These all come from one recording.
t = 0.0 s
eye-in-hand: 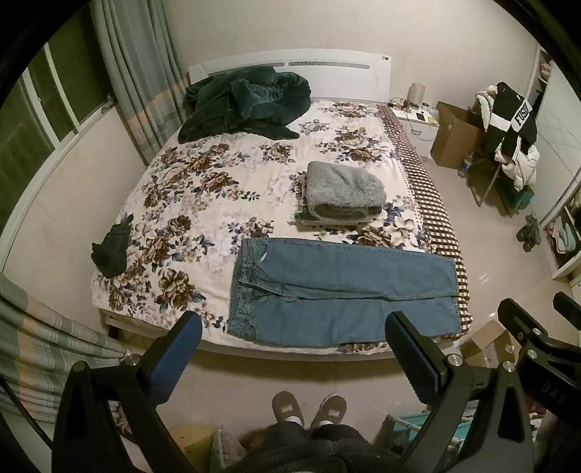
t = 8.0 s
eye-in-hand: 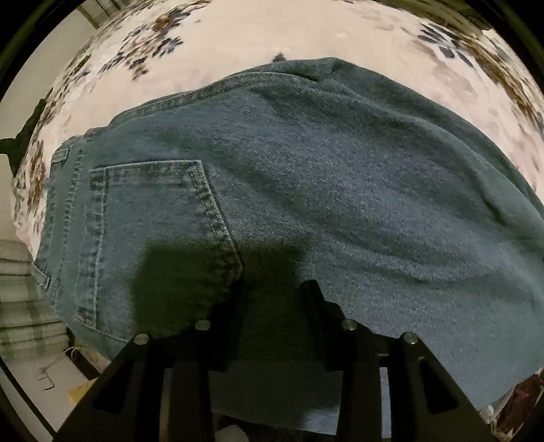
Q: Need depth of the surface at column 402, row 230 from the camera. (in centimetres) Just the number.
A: 9.8
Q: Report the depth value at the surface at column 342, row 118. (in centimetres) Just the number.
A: 10.5
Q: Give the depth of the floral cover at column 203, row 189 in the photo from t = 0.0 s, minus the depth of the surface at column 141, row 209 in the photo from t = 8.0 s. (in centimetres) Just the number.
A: 93.4
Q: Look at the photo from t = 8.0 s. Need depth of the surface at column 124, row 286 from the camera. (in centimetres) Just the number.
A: 10.1
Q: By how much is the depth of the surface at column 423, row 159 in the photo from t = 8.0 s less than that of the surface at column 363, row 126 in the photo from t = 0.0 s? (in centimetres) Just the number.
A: 125.8
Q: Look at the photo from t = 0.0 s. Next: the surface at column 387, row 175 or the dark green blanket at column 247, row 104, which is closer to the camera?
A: surface at column 387, row 175
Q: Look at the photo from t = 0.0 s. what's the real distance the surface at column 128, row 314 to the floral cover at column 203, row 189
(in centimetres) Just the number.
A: 71.1
